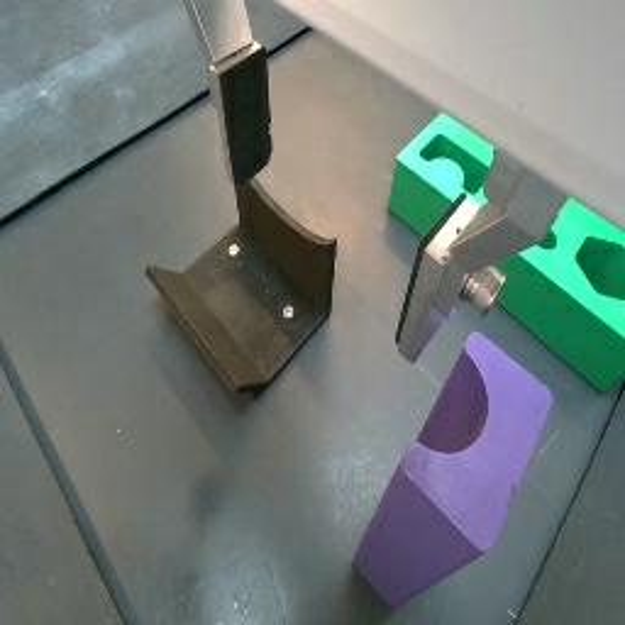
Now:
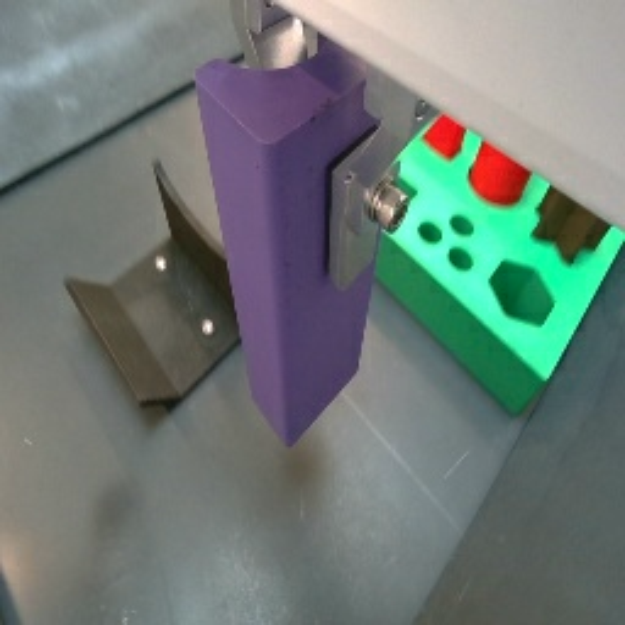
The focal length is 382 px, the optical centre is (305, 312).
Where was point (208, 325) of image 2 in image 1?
[289, 311]
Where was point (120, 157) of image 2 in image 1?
[177, 146]
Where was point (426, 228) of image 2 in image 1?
hidden
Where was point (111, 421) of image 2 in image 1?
[198, 408]
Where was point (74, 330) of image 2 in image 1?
[151, 319]
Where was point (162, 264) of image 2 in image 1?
[235, 252]
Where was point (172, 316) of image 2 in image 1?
[249, 302]
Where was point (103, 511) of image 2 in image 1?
[201, 497]
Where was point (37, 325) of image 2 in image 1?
[113, 315]
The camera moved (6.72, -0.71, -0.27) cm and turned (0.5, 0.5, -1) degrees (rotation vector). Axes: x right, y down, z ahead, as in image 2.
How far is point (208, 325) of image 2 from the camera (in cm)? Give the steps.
Match in image 1: (289, 311)
Lens distortion: small
Without the rotation = (289, 311) rotated by (-0.5, -0.5, 1) degrees = (286, 314)
Disparity in x = 286 - 208 = 78 px
Pixels from centre = 286 - 305 = -19 px
Depth = (focal length × move right - pixels from centre × move ahead) / disparity = (382 × 6.72 - (-19) × (-0.27)) / 78 = (2567.04 - 5.13) / 78 = 2561.91 / 78 = 32.8 cm
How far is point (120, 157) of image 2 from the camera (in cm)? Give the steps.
Match in image 1: (177, 146)
Lens distortion: small, but non-square pixels can throw off triangulation
Estimated depth ≈ 44.6 cm
